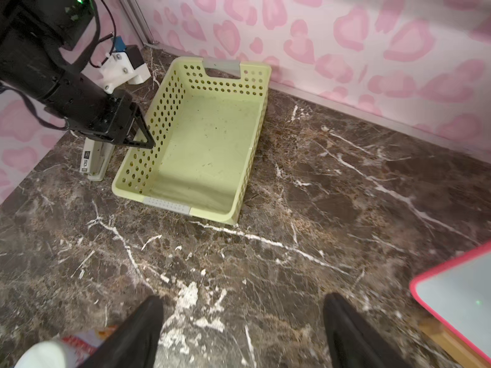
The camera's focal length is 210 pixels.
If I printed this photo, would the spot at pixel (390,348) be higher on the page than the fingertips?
no
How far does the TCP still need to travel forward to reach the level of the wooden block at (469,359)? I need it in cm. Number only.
6.6
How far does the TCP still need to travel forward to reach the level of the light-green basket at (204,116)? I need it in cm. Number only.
43.5
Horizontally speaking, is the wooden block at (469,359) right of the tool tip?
yes
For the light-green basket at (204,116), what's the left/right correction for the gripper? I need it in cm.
left: 8.6
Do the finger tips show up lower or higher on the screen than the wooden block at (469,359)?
higher
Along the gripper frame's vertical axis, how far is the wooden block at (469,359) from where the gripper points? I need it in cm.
down: 17.1
